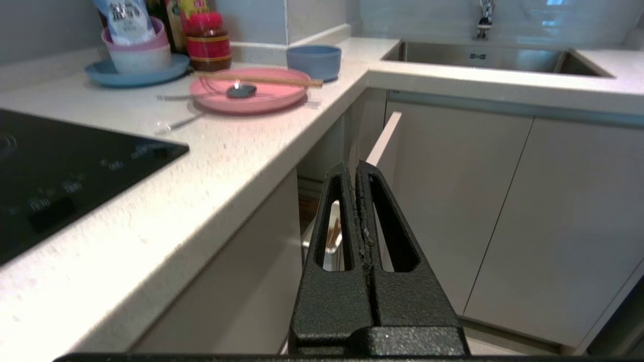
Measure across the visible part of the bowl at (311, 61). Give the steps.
Actual span: about 10.7 cm
Opposite edges: (286, 60), (340, 64)
Span in the image = sqrt((340 - 286)^2 + (64 - 60)^2) = 54 px
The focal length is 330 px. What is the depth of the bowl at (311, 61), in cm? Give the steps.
Distance from the camera = focal length * actual span / span in the image = 330 * 10.7 / 54 = 65.4 cm
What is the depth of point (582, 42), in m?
1.041
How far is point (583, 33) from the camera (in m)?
1.031
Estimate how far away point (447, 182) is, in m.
0.839
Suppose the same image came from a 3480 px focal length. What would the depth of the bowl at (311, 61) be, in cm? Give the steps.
Distance from the camera = focal length * actual span / span in the image = 3480 * 10.7 / 54 = 689.6 cm
